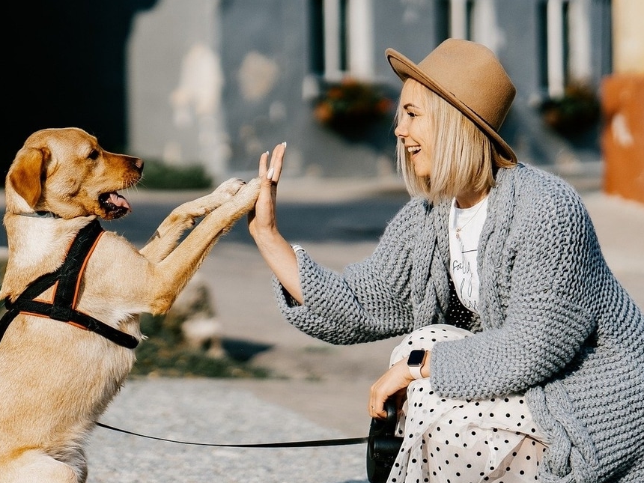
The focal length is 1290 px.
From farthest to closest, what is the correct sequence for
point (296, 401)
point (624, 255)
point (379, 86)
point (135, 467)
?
point (379, 86) > point (624, 255) > point (296, 401) > point (135, 467)

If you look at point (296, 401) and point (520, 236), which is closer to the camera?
point (520, 236)

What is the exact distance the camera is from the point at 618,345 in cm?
404

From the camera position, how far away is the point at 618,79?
14776mm

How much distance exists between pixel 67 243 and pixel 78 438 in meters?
0.67

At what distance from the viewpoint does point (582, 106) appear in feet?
76.2

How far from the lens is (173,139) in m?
20.4

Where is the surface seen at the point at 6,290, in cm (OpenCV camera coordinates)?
(-107, 17, 433)

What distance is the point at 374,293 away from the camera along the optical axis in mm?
4479

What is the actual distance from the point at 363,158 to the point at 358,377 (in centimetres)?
1305

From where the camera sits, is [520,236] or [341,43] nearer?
[520,236]

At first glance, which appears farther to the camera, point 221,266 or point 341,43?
point 341,43

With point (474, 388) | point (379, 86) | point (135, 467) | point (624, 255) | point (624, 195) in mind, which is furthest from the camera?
point (379, 86)

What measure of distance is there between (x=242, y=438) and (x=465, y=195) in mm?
2478

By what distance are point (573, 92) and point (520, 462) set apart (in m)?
19.9

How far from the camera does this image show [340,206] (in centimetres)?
1706

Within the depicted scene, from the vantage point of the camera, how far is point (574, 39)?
24.1 meters

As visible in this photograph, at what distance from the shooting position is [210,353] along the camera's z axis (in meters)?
8.73

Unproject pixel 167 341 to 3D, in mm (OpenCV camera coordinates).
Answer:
(-1046, 674, 8685)

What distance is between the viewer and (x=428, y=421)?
4.03 meters

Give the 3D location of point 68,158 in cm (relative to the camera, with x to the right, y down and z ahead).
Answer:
(-91, -30, 459)

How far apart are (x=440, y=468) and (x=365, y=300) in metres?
0.69

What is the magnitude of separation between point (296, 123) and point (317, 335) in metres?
16.2
